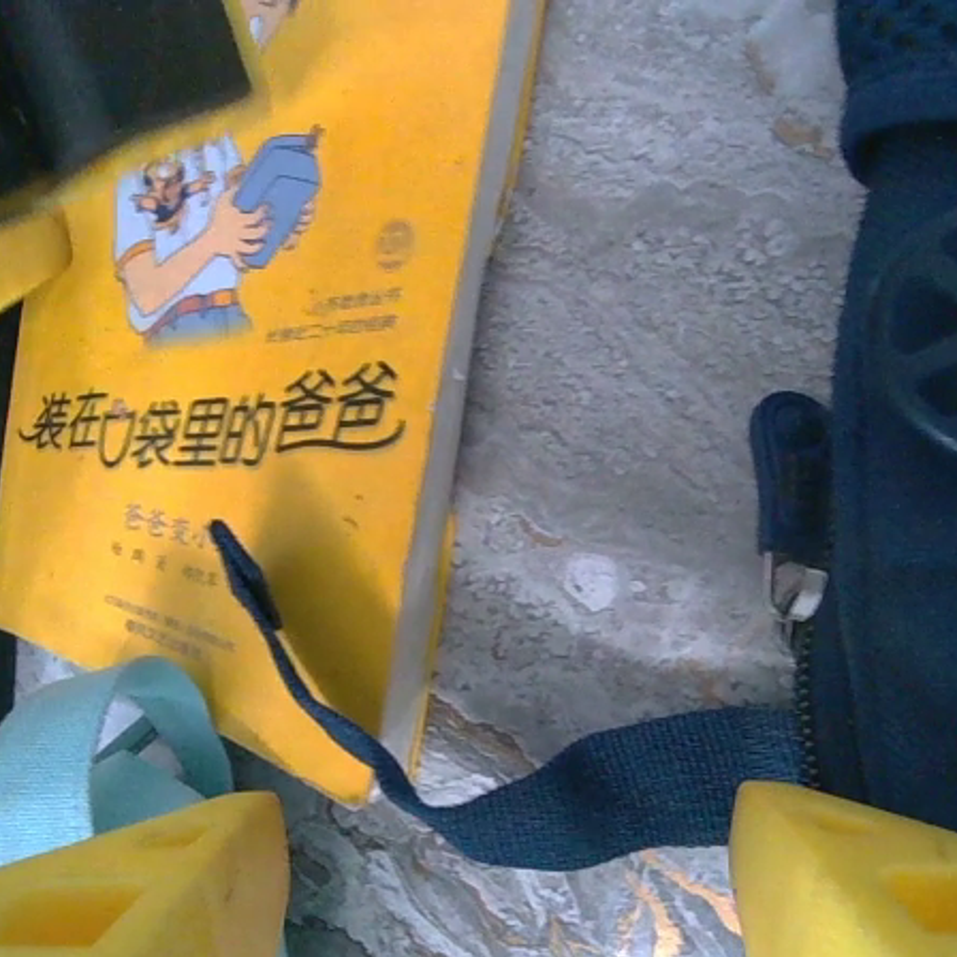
Prompt: During a left-to-right gripper sweep in the camera's view, is the book at (244, 353) reached before or after the gripper's present spot? Return JSON.
Response: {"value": "before"}

Prompt: If the robot clears objects from left to right in the image, which does it pick first, the book at (244, 353) or the navy woven strap at (652, 785)? Return JSON.
Response: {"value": "the book"}

Prompt: If paint floods the photo upward from the bottom, does the navy woven strap at (652, 785) stay clear of it longer than the book at (244, 353)? Return JSON.
Response: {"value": "no"}

Prompt: Rotate this image 180 degrees: would the navy woven strap at (652, 785) then appear lower than the book at (244, 353)? Return JSON.
Response: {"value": "no"}

